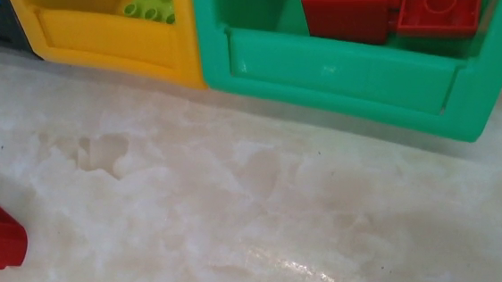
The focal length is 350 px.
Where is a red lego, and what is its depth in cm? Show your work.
Position in the image: (347, 4)
Opposite edges: (303, 7), (399, 7)
Size in the image = 399 - 303 = 96 px
Real size ~ 4.3 cm
Depth = focal length * real size / size in the image = 350 * 4.3 / 96 = 15.7 cm
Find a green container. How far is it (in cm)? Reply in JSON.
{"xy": [430, 86], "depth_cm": 12.7}
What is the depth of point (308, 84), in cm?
14.6
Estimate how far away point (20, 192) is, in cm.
22.6
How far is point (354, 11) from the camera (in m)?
0.157
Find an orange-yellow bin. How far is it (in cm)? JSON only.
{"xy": [70, 12], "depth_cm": 18.4}
